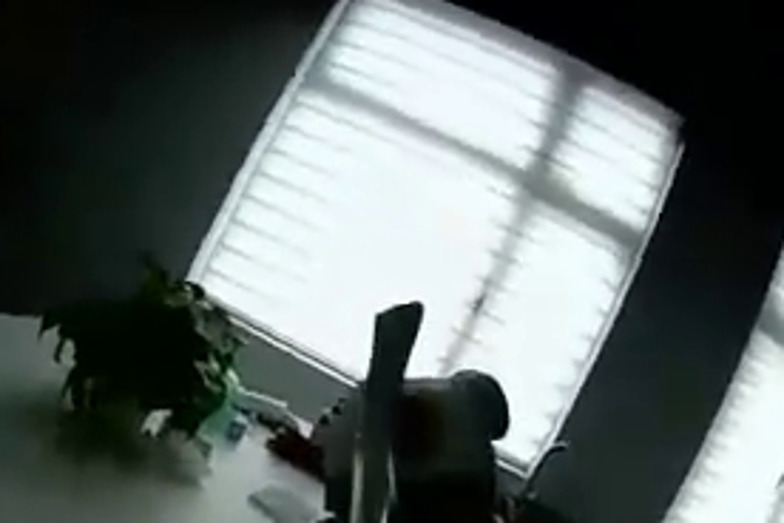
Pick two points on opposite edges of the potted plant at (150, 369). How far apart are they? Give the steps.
Physical size ≈ 30.2 cm
Opposite edges: (115, 298), (184, 436)
Size in the image = √((184 − 115)² + (436 − 298)²) = 154 px
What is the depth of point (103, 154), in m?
2.663
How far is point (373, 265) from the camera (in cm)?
261.0
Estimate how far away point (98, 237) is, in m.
2.671
